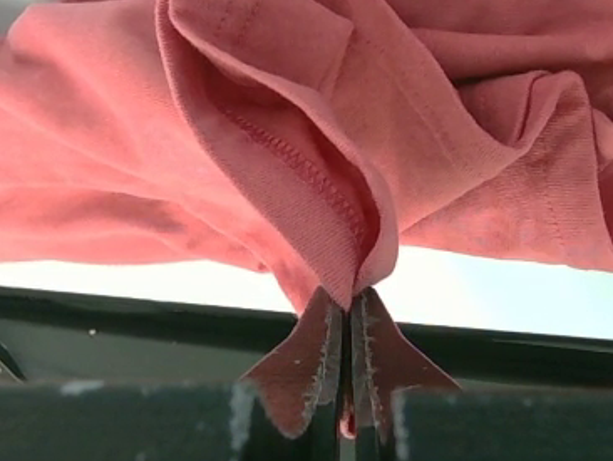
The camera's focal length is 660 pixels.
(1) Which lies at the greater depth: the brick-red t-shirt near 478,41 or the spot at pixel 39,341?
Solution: the spot at pixel 39,341
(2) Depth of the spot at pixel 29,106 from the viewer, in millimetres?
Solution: 222 mm
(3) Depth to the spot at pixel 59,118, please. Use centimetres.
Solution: 22.0 cm
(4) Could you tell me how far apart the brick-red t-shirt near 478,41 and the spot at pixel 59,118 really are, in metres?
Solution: 0.138 m
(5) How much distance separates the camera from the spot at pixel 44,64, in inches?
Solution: 8.5 in
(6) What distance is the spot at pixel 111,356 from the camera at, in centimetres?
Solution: 45.1 cm
